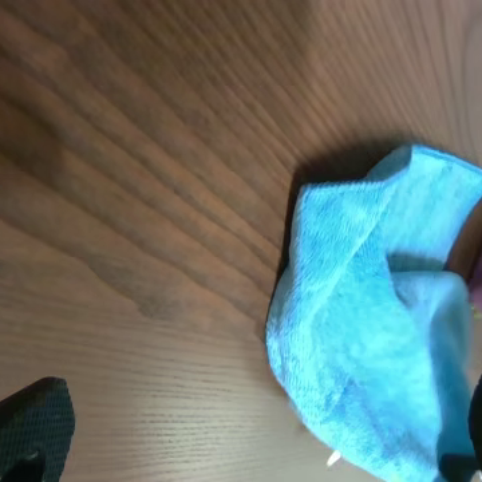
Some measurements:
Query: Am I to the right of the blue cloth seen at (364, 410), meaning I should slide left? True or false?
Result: False.
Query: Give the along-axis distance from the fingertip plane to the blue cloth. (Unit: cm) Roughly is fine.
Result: 14 cm.
